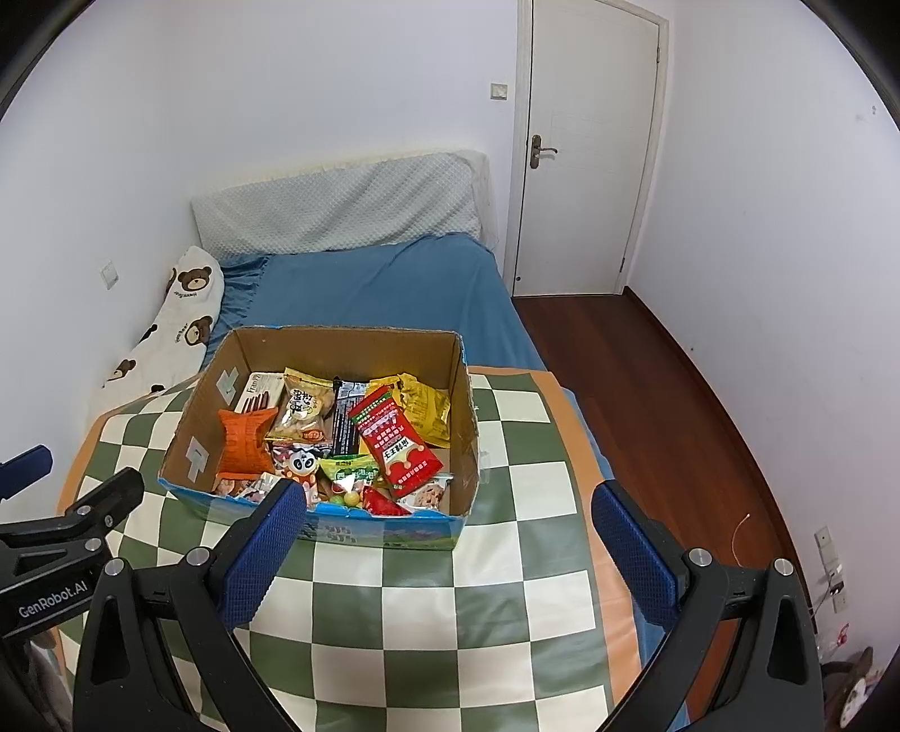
Input: narrower than 29 millimetres, the small red packet at [408, 463]? Answer yes or no.
Output: No
Input: Depth to the small red packet at [408, 463], please. I need it in millimetres. Roughly is fine. Reply in plain English.
Output: Its depth is about 356 millimetres.
Input: Could you estimate how far the cardboard box is from the camera? I need it in millimetres. Roughly is fine. Reply in plain English.
Output: Depth: 452 millimetres.
